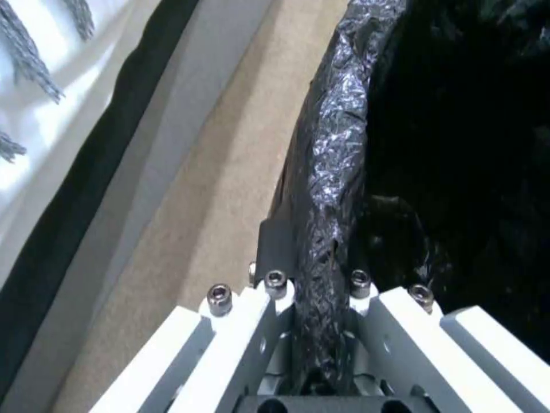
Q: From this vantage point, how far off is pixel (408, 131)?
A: approx. 19.9 cm
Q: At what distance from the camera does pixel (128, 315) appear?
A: approx. 48.9 cm
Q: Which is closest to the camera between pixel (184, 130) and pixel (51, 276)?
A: pixel (51, 276)
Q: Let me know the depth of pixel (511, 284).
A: approx. 20.4 cm
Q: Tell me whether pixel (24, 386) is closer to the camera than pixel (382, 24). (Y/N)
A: N
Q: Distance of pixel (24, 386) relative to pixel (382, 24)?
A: approx. 55.3 cm
